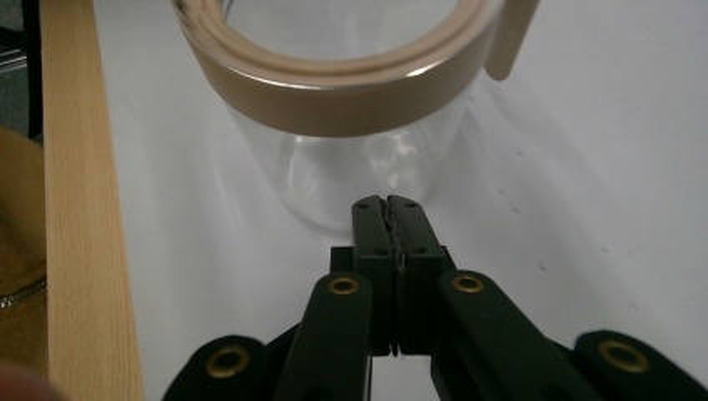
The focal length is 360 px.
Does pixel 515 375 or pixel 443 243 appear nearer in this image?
pixel 515 375

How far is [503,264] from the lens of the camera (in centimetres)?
14.9

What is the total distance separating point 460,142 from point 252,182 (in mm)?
99

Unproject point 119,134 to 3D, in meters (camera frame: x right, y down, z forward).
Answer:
(-0.118, -0.033, 0.182)

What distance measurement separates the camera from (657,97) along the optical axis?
0.178 meters

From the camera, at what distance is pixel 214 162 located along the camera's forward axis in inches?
6.82

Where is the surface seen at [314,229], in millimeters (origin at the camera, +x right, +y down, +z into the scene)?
(-17, 13, 157)

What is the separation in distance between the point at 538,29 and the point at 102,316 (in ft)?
0.838

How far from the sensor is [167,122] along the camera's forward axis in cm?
18.4

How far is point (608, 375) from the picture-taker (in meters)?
0.051

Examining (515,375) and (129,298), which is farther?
(129,298)

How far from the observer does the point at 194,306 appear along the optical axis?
0.146 metres

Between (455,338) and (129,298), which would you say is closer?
(455,338)

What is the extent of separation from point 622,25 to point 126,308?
11.16 inches

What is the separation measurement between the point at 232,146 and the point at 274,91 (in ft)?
0.365

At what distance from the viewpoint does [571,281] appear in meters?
0.145

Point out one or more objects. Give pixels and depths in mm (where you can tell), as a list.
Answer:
- tan sleeve (17, 251): 187 mm
- jar (351, 167)

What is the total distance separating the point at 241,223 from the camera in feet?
0.525
